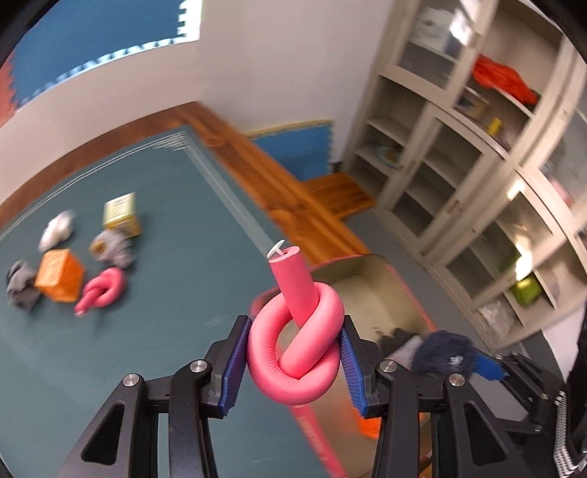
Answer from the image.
(1) Distance of the spot at (425, 192) from camera < 70 cm?
Solution: No
(2) Which is closer: the spot at (420, 297), the spot at (233, 182)?
Solution: It looks like the spot at (233, 182) is nearer.
(3) Camera distance of the knotted pink foam tube at (296, 347)? Roughly is fine.
Solution: Its depth is about 9 cm.
(4) Can you tell how far the spot at (469, 266) is from the camera? Roughly is fine.
Solution: The camera is 126 cm from the spot at (469, 266).
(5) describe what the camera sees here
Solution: A black gripper holds a pink knotted tube over an open bin beside a dark teal table with a few small objects on it, with glass-door cabinets along the right.
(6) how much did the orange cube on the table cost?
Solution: Can't tell the cube's price from a photo.
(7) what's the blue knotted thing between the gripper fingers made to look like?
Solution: The knotted thing between the fingers is pink, not blue, and looks like a thick tube tied in a loop.
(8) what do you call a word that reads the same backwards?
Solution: It's called a palindrome, like "level".
